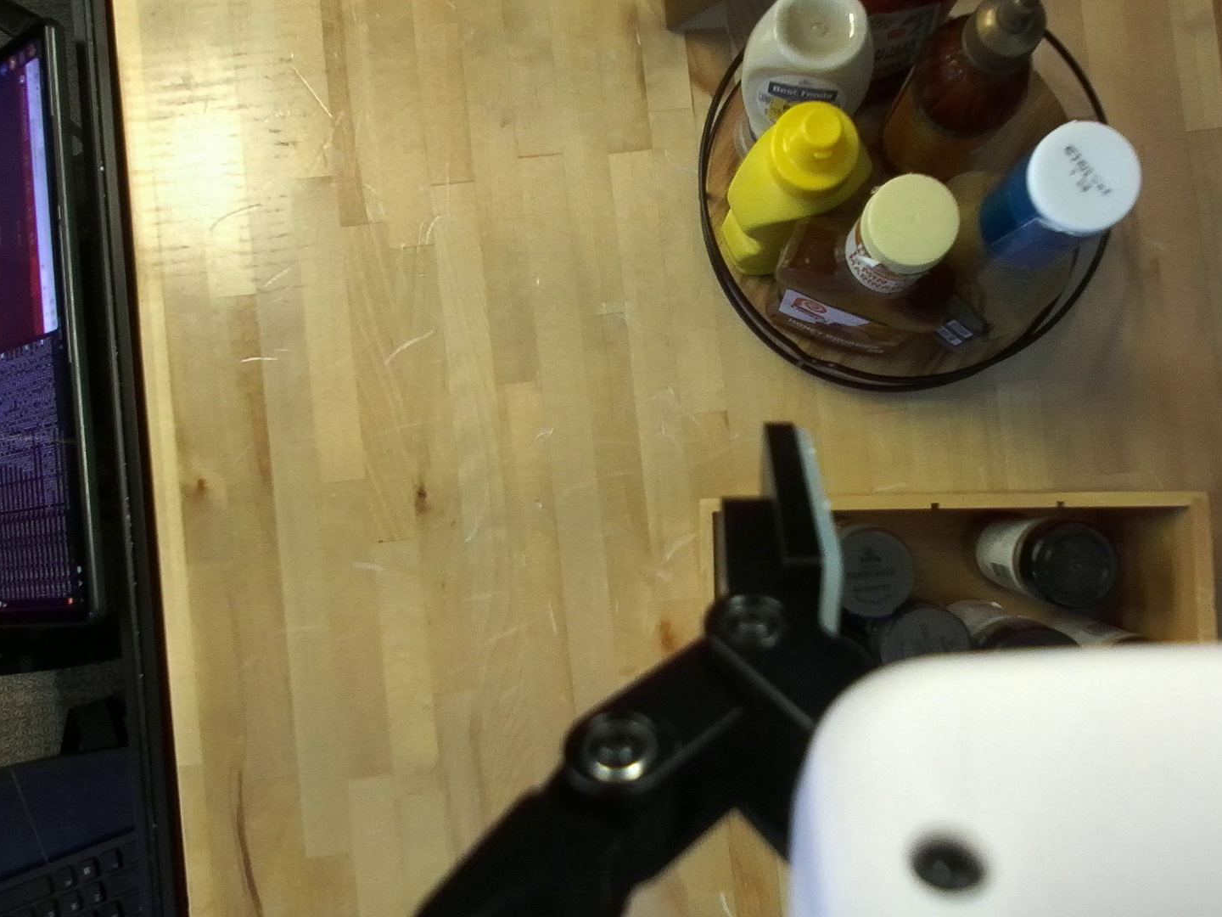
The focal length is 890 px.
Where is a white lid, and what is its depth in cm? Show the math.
Position in the image: (1085, 160)
Opposite edges: (1043, 217), (1123, 137)
Span in pixels = sqrt((1123 - 1043)^2 + (217 - 137)^2) = 113 px
Actual span ≈ 4.2 cm
Distance = focal length * actual span / span in pixels = 890 * 4.2 / 113 = 33.1 cm
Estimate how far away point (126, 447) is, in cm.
54.3
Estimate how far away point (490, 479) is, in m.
0.548
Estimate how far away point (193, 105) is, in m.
0.554
